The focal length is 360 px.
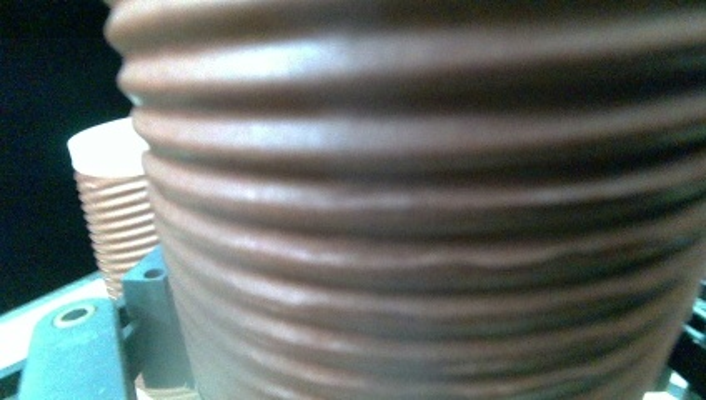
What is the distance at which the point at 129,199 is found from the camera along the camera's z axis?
127mm

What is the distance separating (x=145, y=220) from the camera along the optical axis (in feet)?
0.427

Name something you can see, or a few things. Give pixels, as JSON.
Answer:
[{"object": "brown paper cup", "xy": [417, 207]}]

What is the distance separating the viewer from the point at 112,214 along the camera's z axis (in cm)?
12.8
